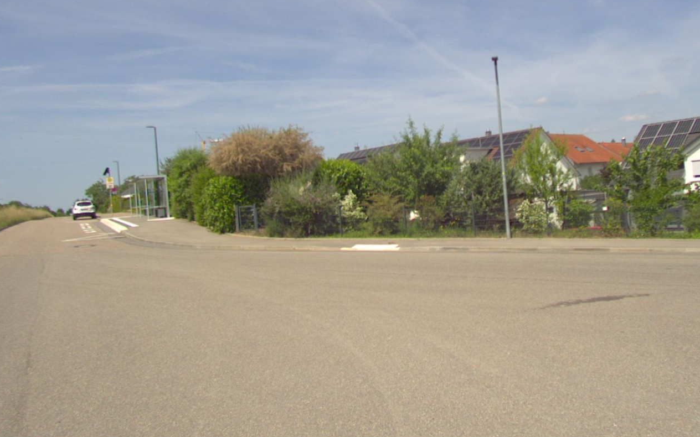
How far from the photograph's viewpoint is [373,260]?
1453 cm

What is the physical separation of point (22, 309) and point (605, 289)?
9065 millimetres

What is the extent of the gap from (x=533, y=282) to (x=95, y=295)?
758cm

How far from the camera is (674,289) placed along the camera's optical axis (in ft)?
29.3

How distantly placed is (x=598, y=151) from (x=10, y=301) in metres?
72.3

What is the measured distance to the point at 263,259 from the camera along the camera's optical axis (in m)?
15.8

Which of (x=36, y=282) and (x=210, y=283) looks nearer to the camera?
(x=210, y=283)

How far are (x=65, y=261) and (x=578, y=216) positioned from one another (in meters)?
16.6

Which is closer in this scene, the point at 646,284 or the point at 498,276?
the point at 646,284

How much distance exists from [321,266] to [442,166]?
10759mm

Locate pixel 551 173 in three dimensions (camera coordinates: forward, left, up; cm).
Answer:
(2119, -790, 172)

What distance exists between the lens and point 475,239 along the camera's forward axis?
18860 millimetres

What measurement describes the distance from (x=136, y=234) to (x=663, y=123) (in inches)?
1372

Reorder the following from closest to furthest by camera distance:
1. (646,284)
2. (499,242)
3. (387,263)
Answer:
(646,284) < (387,263) < (499,242)

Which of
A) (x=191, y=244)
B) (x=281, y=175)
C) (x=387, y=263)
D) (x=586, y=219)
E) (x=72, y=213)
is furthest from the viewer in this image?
(x=72, y=213)

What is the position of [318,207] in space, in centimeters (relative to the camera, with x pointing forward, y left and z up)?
(2113, 117, 41)

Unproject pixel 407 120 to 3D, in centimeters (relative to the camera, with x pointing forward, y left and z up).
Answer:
(2423, -257, 423)

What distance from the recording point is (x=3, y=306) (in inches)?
351

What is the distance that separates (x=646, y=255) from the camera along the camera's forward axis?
1473cm

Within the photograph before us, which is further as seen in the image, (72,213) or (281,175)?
(72,213)

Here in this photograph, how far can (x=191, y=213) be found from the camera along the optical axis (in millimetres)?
30432

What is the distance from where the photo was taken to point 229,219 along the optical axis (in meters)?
23.1

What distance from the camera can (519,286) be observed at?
377 inches
